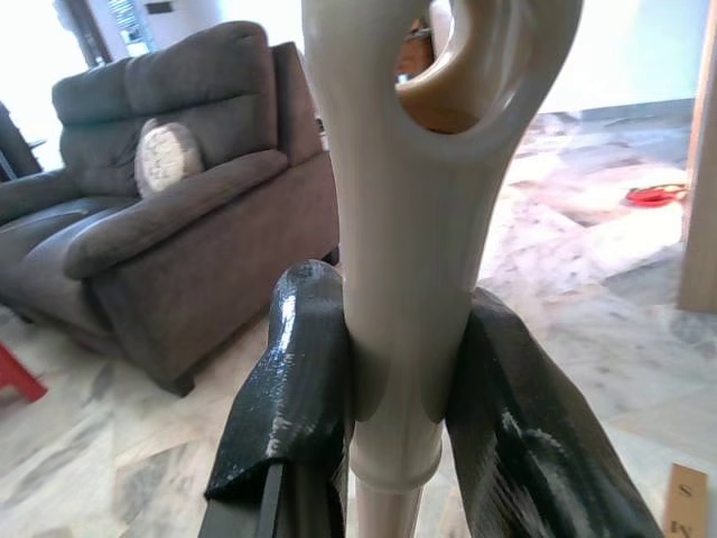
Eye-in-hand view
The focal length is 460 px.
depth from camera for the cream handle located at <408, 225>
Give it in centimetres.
Approximately 5.9 centimetres.
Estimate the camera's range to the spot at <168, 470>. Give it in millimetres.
About 1079 millimetres.
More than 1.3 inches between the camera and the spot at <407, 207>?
yes
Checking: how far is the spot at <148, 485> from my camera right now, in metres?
Around 1.054 metres.
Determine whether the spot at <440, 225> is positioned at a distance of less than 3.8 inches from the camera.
yes
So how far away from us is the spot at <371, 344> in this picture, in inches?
Roughly 2.9 inches from the viewpoint.
